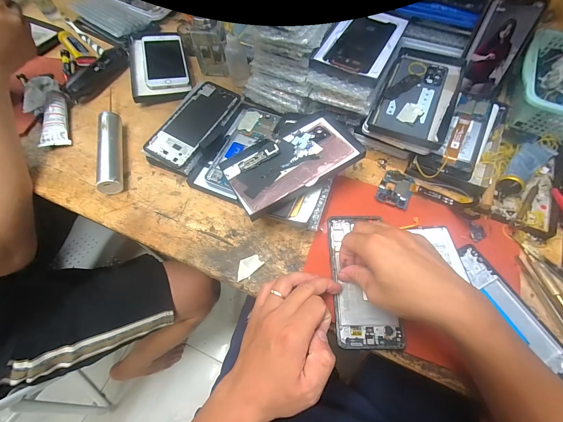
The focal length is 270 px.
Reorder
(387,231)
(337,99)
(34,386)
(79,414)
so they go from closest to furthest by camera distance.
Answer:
(387,231) → (337,99) → (34,386) → (79,414)

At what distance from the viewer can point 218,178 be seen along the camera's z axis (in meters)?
0.392

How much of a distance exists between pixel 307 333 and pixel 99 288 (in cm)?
47.7

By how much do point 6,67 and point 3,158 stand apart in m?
0.120

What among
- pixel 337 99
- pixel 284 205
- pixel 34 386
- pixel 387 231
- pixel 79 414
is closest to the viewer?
pixel 387 231

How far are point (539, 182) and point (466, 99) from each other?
0.159 metres

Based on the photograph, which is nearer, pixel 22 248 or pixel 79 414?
pixel 22 248

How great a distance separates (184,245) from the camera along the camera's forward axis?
0.361 metres

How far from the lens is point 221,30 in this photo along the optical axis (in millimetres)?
449

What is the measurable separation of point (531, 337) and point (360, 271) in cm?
20.1

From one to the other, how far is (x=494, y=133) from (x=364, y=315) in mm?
335

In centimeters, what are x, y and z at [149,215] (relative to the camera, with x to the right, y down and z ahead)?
(-18.9, 0.7, 38.2)

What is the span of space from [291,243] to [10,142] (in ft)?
1.338

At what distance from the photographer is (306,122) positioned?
39.5 cm

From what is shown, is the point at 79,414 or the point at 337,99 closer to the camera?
the point at 337,99

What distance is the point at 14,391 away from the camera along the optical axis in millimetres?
461

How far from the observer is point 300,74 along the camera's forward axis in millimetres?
380

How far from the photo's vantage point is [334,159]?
357mm

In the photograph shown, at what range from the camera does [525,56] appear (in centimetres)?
40.1

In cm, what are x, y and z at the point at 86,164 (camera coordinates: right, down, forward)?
(-30.5, -7.3, 41.7)

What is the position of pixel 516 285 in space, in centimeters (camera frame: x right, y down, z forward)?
(28.7, 9.1, 32.6)

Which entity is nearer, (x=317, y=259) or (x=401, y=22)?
(x=317, y=259)

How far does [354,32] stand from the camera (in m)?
0.398
